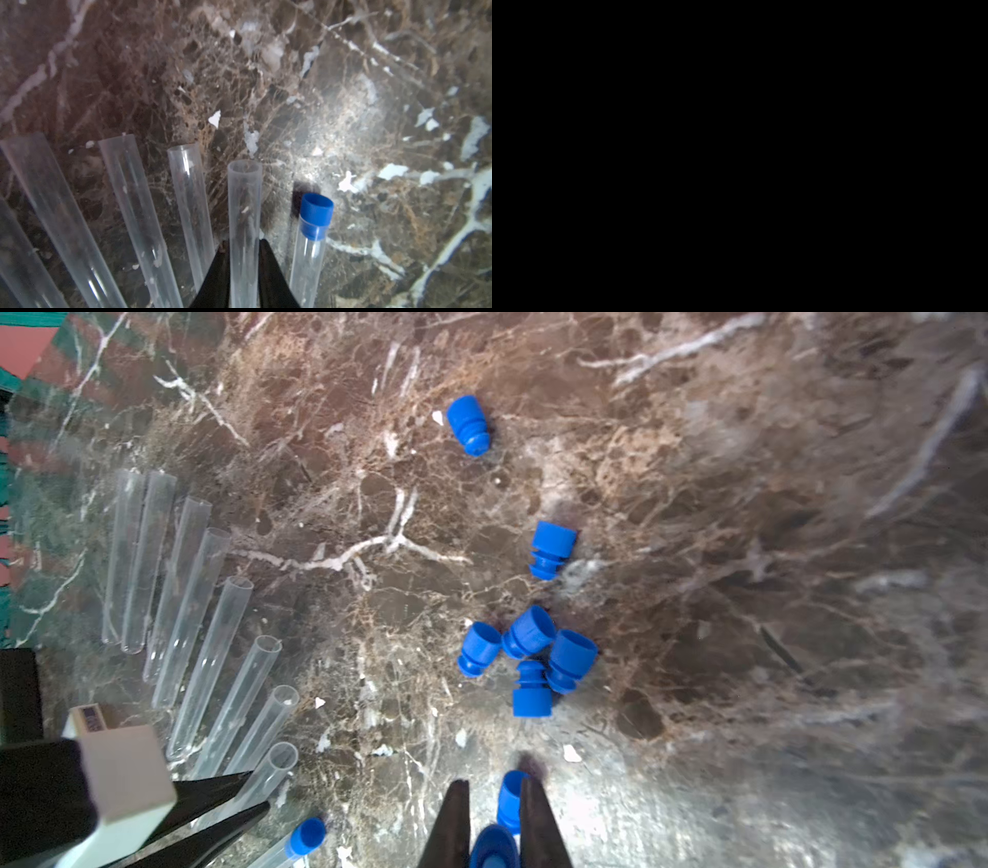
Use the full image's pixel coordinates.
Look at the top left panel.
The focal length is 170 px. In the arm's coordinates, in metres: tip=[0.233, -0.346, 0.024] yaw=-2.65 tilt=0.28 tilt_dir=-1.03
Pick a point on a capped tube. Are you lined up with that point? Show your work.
Capped tube: pixel (306, 266)
Where the gripper would land: (242, 247)
Error right in the image ≈ 0.039 m
Error up in the image ≈ -0.019 m
Image right, in the arm's axes = (cos(yaw), sin(yaw)) = (cos(-2.65), sin(-2.65)) = (-0.882, -0.472)
Image up, in the arm's axes = (-sin(yaw), cos(yaw)) = (0.472, -0.882)
Move = error right × image right + error up × image up = 0.039 × (-0.882, -0.472) + (-0.019) × (0.472, -0.882) = (-0.043, -0.002) m
Target = tip + move = (0.233, -0.346) + (-0.043, -0.002) = (0.190, -0.348) m
Length of the move = √((-0.043)² + (-0.002)²) = 0.043 m
Lined up (within 0.02 m)? 0.043 ≥ 0.02, so no
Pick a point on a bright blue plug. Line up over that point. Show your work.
Bright blue plug: pixel (316, 213)
Where the gripper would land: (242, 247)
Error right in the image ≈ 0.036 m
Error up in the image ≈ 0.023 m
Image right, in the arm's axes = (cos(yaw), sin(yaw)) = (cos(-2.65), sin(-2.65)) = (-0.882, -0.472)
Image up, in the arm's axes = (-sin(yaw), cos(yaw)) = (0.472, -0.882)
Move = error right × image right + error up × image up = 0.036 × (-0.882, -0.472) + 0.023 × (0.472, -0.882) = (-0.021, -0.037) m
Target = tip + move = (0.233, -0.346) + (-0.021, -0.037) = (0.212, -0.383) m
Length of the move = √((-0.021)² + (-0.037)²) = 0.043 m
Already lined up (within 0.02 m)? 0.043 ≥ 0.02, so no
